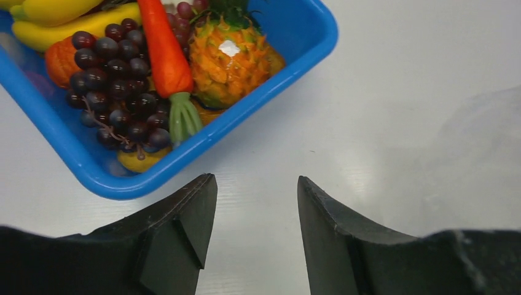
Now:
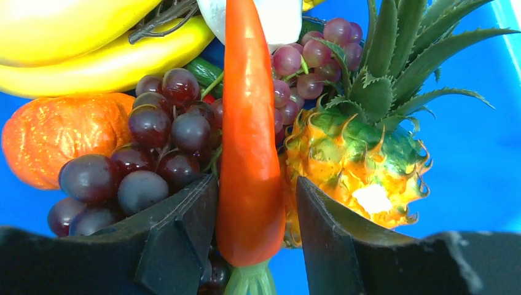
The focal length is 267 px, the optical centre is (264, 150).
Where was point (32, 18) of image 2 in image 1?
out of view
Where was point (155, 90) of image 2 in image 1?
[116, 29]
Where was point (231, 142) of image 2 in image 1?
[150, 30]
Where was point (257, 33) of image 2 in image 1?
out of view
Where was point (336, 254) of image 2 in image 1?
on the gripper
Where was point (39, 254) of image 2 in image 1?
on the gripper
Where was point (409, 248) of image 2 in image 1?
on the gripper
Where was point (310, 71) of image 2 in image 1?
[198, 13]
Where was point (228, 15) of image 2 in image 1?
out of view
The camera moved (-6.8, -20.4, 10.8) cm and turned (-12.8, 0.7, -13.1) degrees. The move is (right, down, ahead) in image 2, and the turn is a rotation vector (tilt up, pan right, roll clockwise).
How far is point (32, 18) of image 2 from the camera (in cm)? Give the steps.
In image 1: out of view, so can't triangulate
Depth by eye: about 11.1 cm
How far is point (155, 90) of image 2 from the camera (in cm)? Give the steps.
In image 1: (116, 29)
Lens distortion: small
Without the rotation = (116, 29) rotated by (12.8, -0.7, 13.1) degrees = (132, -92)
Parallax in y = -92 - 90 = -182 px
Pixels from centre = -92 - 150 = -242 px
Depth = (focal length * move down - pixels from centre * move ahead) / parallax = (267 * (-20.4) - (-242) * 10.8) / (-182) = (-5446.8 - (-2613.6)) / (-182) = -2833.2 / (-182) = 15.6 cm
